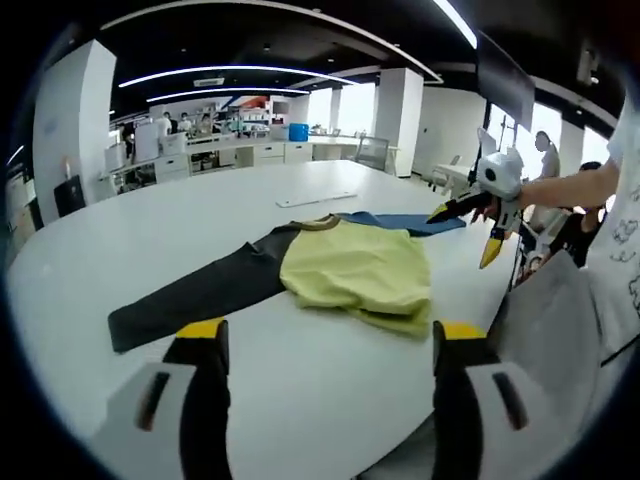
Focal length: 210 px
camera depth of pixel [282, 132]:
275cm
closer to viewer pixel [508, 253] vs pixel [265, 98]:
pixel [508, 253]
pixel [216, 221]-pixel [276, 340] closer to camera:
pixel [276, 340]
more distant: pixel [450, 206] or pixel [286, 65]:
pixel [286, 65]
